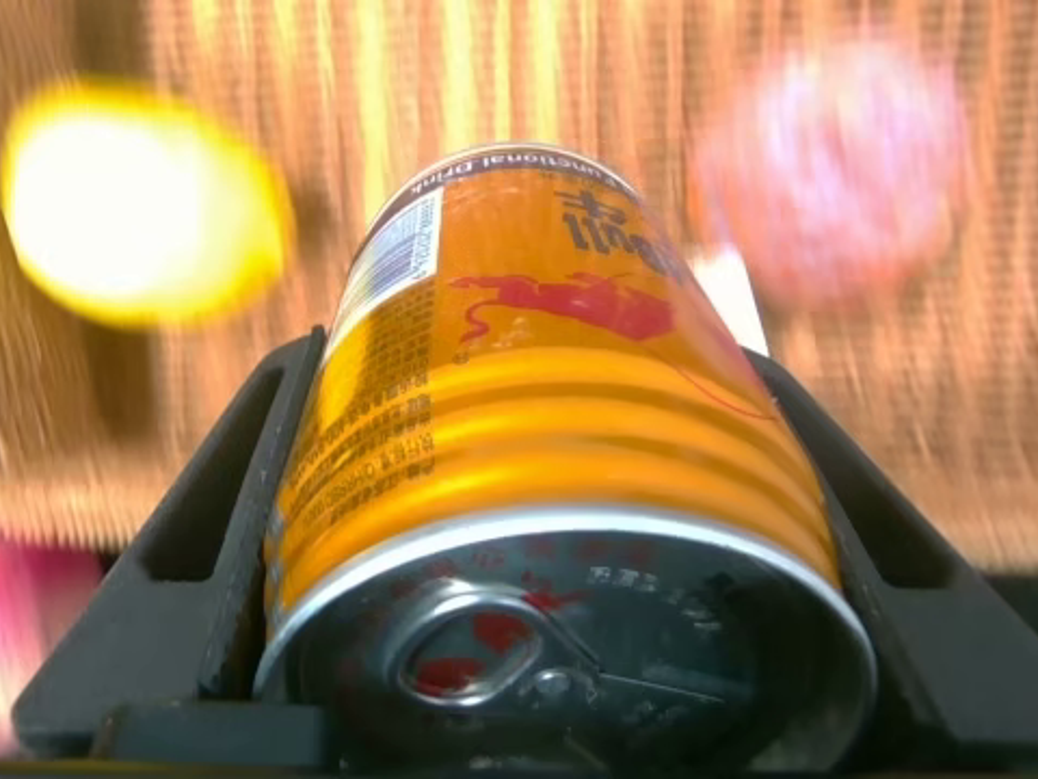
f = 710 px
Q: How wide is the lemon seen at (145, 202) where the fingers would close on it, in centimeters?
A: 7.8cm
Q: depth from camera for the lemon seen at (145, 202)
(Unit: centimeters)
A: 18.9cm
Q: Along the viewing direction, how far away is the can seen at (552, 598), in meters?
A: 0.070m
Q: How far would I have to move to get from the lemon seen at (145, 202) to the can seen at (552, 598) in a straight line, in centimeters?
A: 16.9cm
